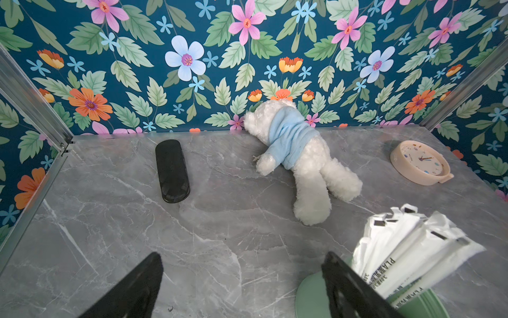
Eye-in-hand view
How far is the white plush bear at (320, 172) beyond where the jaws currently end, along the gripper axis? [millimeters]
296 millimeters
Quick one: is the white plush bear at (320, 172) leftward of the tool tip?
No
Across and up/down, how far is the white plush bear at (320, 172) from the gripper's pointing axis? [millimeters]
Right by 175 millimeters / down by 125 millimeters
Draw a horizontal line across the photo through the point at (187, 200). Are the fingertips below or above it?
Below
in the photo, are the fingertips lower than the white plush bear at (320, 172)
Yes
